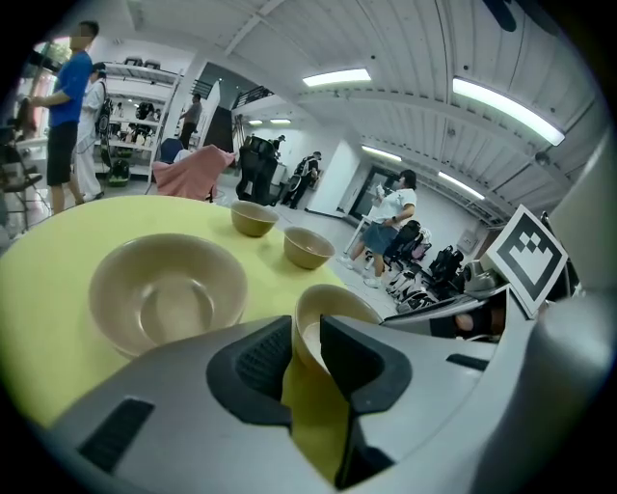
the surface at (419, 207) z distance from camera (meters)	4.07
the surface at (213, 164) / the surface at (328, 247) distance (meters)	1.38
closer to viewer the surface at (403, 294) vs the surface at (290, 205)	surface at (403, 294)
camera-nearest of the surface at (213, 164) and the surface at (312, 141)	surface at (213, 164)
camera-to-surface at (328, 247) distance (meters)	0.32
the surface at (419, 207) to the surface at (312, 141) straight line (meters)	4.14
the surface at (381, 161) distance to camera (meters)	4.50
the surface at (403, 294) to the surface at (290, 205) dist (meters)	3.50
